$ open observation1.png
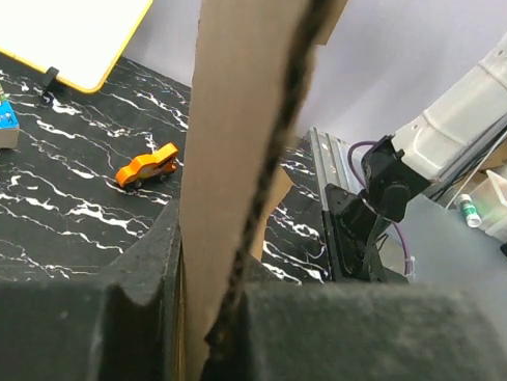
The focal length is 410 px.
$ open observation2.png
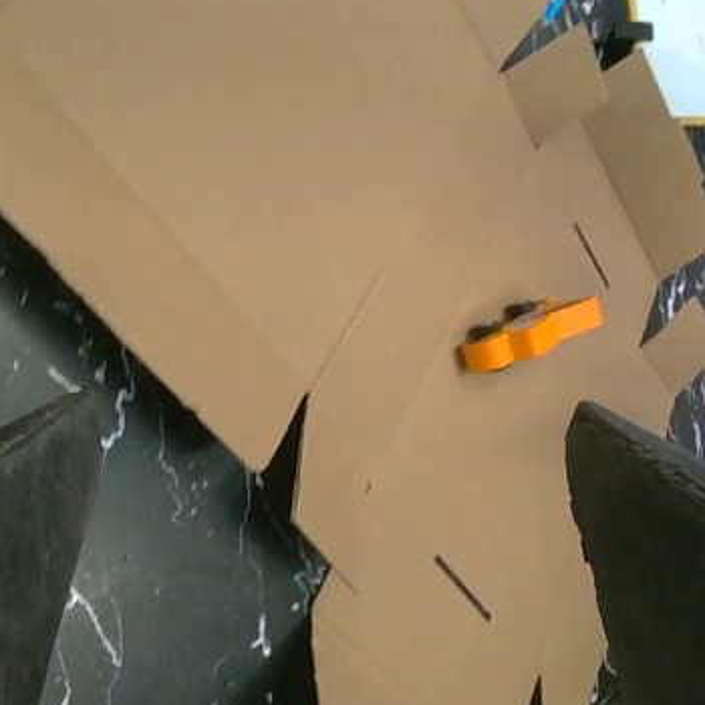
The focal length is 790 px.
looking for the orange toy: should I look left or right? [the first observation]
left
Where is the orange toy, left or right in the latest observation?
right
